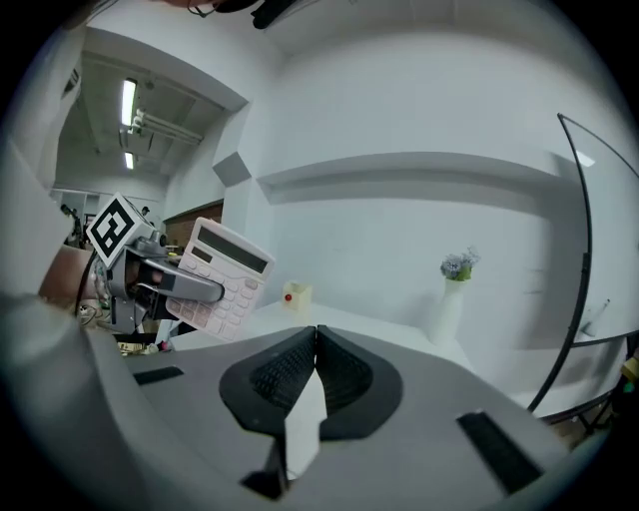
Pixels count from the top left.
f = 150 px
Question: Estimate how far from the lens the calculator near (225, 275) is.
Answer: 182 millimetres

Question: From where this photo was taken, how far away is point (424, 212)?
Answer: 644 millimetres

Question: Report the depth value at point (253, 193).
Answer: 972 millimetres

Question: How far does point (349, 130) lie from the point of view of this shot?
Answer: 650 millimetres

